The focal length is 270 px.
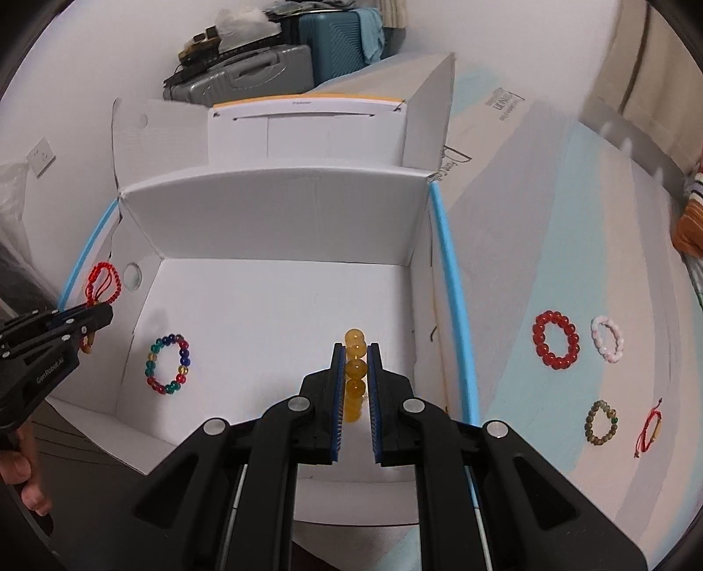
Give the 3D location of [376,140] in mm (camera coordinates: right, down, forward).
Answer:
(28, -234, 390)

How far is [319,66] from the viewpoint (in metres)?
0.69

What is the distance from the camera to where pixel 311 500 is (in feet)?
0.58

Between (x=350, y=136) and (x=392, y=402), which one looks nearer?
(x=392, y=402)

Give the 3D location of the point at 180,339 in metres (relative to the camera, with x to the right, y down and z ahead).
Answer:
(-0.188, 0.056, 0.238)

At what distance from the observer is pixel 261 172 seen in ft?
0.67

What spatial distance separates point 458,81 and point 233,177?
2.897 ft

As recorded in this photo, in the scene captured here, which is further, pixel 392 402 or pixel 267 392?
pixel 267 392

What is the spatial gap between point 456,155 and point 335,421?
514 millimetres

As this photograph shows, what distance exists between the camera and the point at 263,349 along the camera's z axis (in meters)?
0.25

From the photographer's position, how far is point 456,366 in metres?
0.13

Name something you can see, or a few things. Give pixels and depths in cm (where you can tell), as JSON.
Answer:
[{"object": "bed", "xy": [571, 220], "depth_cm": 37.4}, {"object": "yellow bead bracelet", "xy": [355, 374]}, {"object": "thin red cord", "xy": [649, 428]}, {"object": "white box", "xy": [281, 229], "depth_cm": 25.9}]

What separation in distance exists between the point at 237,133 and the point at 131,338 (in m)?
0.36

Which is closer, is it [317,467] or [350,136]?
[317,467]

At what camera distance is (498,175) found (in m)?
0.42

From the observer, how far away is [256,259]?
0.30 m

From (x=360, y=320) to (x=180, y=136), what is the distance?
378mm

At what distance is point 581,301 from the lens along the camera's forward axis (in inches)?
11.12
